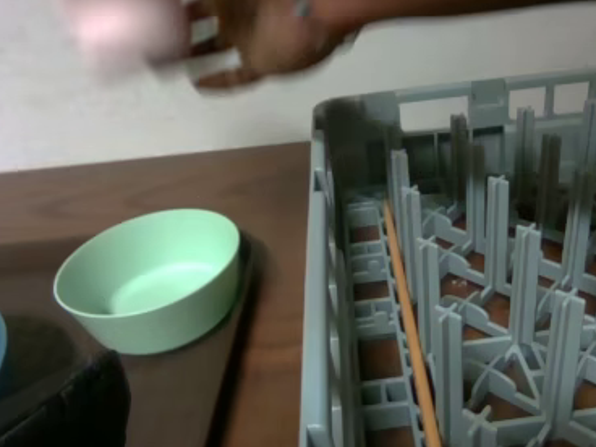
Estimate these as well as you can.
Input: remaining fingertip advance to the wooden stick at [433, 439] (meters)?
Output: 0.113 meters
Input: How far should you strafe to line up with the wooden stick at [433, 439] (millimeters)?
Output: Right by 27 millimeters
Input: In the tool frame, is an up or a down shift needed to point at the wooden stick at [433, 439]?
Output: Down
